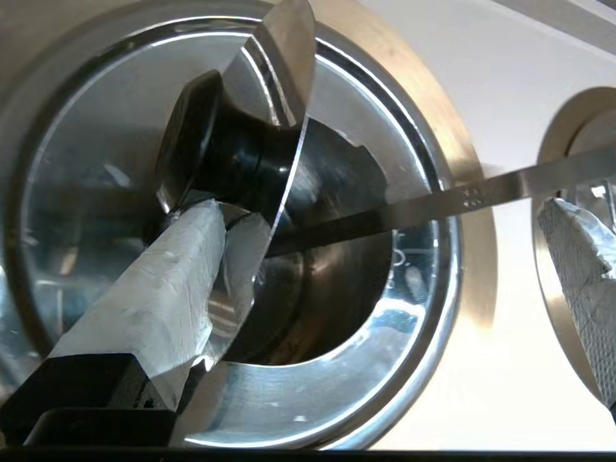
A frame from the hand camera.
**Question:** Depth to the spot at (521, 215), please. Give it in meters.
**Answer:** Roughly 0.301 m.

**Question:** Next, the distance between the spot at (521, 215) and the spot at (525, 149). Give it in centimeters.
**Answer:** Roughly 5.5 cm.

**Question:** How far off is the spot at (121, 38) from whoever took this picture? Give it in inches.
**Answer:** Roughly 7.9 in.

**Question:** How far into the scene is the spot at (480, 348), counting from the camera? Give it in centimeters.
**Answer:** Roughly 26.2 cm.

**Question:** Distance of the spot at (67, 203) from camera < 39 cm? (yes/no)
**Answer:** Yes.

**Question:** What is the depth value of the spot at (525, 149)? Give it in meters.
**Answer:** Roughly 0.314 m.

